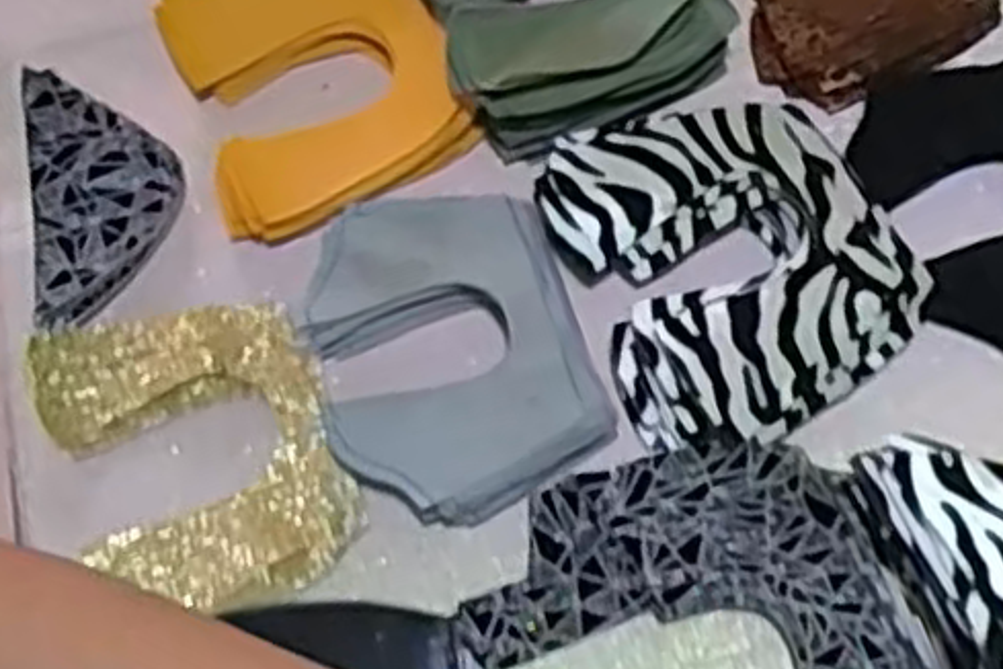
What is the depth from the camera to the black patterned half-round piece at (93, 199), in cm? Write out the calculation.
Edge pixels: (50, 68), (66, 327)
Actual size across the view ≈ 13.2 cm
Size in the image = √((66 - 50)² + (327 - 68)²) = 259 px
Focal length ≈ 1330 px
Distance = focal length · actual size / size in the image = 1330 · 13.2 / 259 = 67.8 cm
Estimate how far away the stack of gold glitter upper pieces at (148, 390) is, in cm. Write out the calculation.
Edge pixels: (156, 315), (248, 604)
Actual size across the view ≈ 14.1 cm
Size in the image = √((248 - 156)² + (604 - 315)²) = 303 px
Distance = focal length · actual size / size in the image = 1330 · 14.1 / 303 = 61.9 cm
